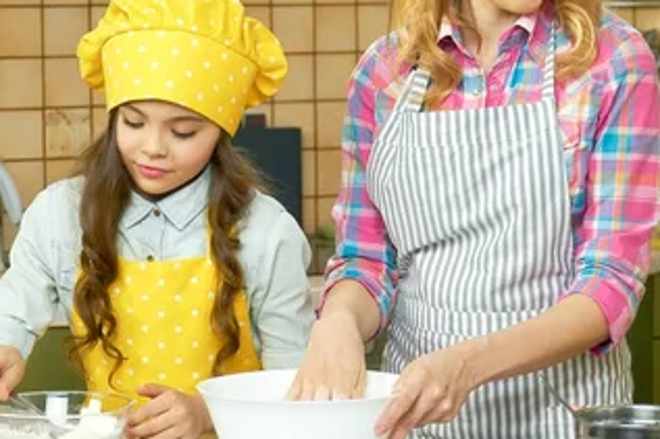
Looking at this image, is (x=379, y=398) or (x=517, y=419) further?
(x=517, y=419)

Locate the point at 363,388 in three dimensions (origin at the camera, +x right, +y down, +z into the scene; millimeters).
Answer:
(35, 179, 2227)

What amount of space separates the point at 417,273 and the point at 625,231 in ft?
1.00

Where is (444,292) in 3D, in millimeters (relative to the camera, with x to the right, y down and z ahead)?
(139, 89, 2552)

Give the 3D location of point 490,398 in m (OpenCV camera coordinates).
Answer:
(0.19, 0.22, 2.55)

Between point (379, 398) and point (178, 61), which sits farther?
point (178, 61)

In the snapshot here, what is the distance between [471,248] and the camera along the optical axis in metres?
2.54

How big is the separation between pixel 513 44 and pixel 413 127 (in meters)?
0.16

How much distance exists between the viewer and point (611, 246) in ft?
7.83

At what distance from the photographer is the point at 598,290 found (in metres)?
2.35

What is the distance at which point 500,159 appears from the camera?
2486mm

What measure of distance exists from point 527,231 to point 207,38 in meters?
0.46

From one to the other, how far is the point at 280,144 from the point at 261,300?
67.6 inches

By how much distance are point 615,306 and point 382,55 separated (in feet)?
1.55

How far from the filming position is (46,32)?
438 centimetres

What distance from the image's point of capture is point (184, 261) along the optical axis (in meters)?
2.71

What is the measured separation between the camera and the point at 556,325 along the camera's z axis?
2.31 meters

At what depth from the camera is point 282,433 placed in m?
2.12

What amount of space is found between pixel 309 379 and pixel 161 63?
1.70 ft

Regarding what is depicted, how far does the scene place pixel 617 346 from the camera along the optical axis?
2563 mm
